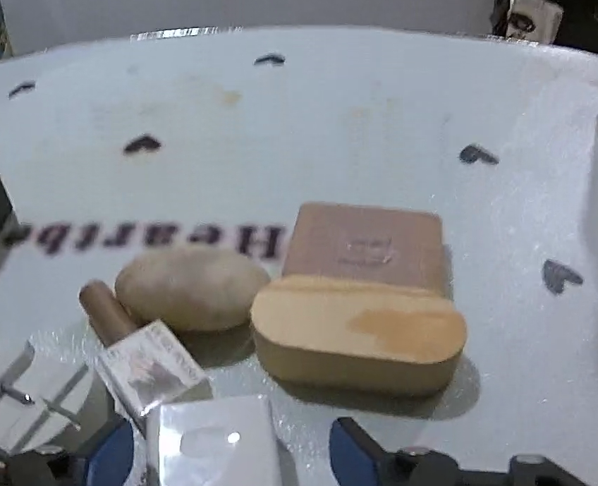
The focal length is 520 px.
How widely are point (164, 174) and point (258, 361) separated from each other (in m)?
0.166

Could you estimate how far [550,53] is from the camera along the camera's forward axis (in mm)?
500

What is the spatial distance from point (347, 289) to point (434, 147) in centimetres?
17.2

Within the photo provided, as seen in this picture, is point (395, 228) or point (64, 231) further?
point (64, 231)

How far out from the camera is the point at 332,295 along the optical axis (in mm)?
214

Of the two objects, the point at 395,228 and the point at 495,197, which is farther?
the point at 495,197

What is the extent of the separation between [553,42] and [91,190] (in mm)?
950

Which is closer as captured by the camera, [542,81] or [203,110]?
[203,110]

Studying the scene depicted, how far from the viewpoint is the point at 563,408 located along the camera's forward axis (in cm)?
19.5

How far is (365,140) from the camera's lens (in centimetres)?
35.3

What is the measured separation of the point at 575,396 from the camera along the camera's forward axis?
199mm

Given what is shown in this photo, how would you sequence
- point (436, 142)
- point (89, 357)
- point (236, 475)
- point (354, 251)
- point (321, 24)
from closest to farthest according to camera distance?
point (236, 475) → point (89, 357) → point (354, 251) → point (436, 142) → point (321, 24)

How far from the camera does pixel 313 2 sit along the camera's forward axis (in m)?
1.032

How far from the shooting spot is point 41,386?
182 millimetres

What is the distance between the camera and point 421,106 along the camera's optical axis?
0.393 meters

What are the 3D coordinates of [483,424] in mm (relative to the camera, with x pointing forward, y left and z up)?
(192, -75, -70)

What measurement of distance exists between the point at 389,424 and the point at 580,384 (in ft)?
0.300

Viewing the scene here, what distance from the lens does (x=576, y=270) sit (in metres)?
0.257

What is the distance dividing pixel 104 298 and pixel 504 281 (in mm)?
194

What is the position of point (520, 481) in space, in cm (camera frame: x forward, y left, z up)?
(7.7, -3.9, -3.9)

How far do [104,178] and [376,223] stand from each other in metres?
0.185

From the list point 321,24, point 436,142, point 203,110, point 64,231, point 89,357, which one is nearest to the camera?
point 89,357

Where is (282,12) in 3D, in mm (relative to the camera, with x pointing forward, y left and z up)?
(1051, 24, 495)
